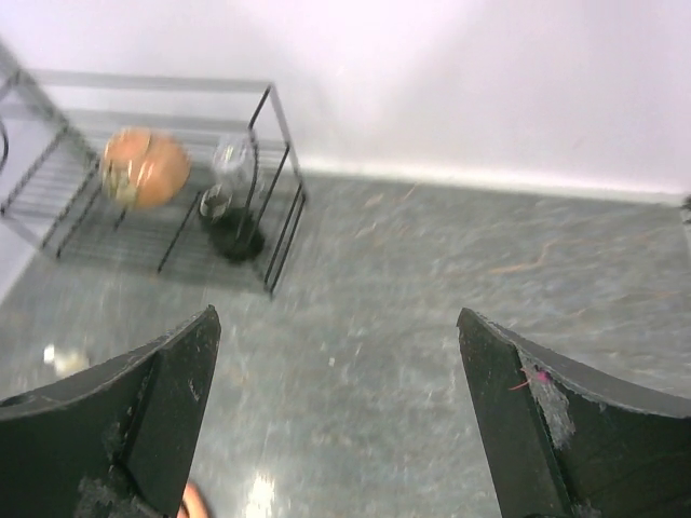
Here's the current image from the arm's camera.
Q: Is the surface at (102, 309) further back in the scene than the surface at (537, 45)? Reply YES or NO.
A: YES.
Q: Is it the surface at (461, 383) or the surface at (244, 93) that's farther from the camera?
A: surface at (244, 93)
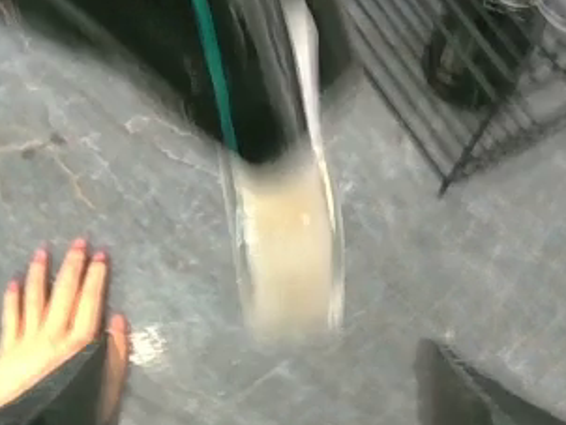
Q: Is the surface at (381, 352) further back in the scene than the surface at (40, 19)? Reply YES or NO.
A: YES.
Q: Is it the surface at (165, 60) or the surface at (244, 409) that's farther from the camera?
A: surface at (244, 409)
